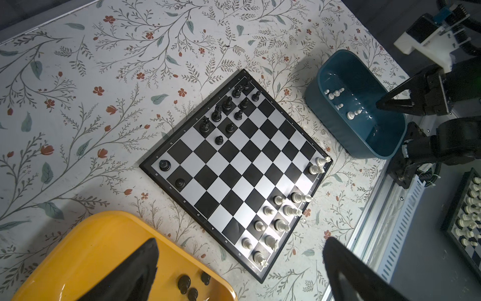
Give your best guess for how wide the board located at <234, 174> is. (in cm)
Answer:
28.3 centimeters.
Taking depth into account, what's the distance between the board located at <234, 174> and the yellow tray located at <99, 243>? (in cm)
Answer:
23.1 centimeters.
What's the z-distance of the yellow tray from the camera? (in cm)
Answer:
25.5 centimeters.
